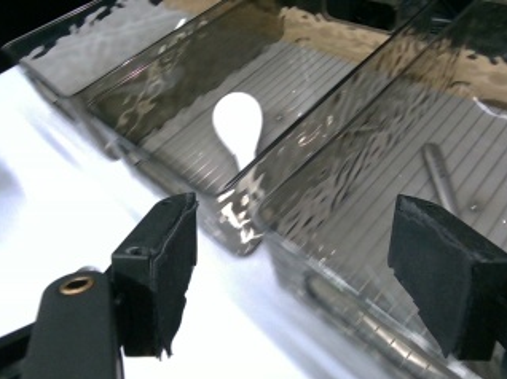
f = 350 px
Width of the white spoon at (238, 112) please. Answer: 4.3 centimeters
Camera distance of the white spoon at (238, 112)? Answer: 31.1 centimeters
